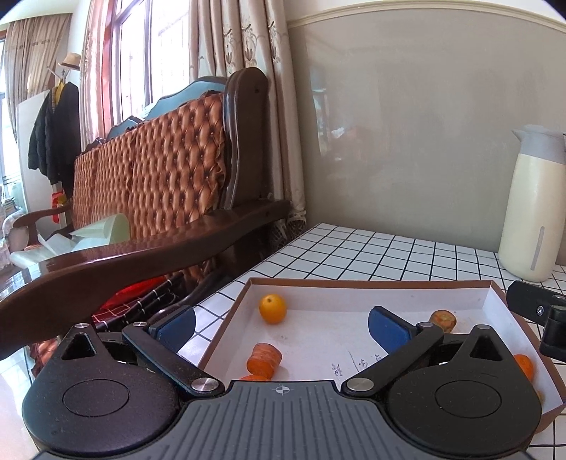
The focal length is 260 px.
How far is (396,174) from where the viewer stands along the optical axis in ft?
1.74

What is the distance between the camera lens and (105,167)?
0.95 metres

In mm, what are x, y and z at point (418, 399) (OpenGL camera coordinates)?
(33, -38, -50)

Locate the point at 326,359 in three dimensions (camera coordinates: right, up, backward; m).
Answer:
(0.044, -0.117, -0.248)

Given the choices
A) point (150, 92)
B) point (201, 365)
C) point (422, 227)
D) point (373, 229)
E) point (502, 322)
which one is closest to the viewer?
point (201, 365)

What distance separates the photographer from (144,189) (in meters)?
0.72

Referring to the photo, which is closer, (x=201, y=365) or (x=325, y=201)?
(x=201, y=365)

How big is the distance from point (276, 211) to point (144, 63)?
120.9cm

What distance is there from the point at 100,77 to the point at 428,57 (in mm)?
1856

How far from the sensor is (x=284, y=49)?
51.2cm

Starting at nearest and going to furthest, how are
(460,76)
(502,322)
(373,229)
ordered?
(502,322)
(460,76)
(373,229)

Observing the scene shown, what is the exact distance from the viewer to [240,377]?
0.752 ft

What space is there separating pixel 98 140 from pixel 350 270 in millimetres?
1468

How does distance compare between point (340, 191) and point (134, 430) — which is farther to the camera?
point (340, 191)

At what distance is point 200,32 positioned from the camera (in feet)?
1.83

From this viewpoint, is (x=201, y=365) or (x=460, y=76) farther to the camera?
(x=460, y=76)

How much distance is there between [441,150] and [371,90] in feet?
0.66

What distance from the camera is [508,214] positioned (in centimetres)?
33.9

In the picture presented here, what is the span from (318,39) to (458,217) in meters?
0.53

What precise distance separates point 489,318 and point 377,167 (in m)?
0.40

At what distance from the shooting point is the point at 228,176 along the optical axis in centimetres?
55.2

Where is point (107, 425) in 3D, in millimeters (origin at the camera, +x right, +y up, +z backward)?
(-38, -40, -37)

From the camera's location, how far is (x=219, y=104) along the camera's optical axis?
1.727ft
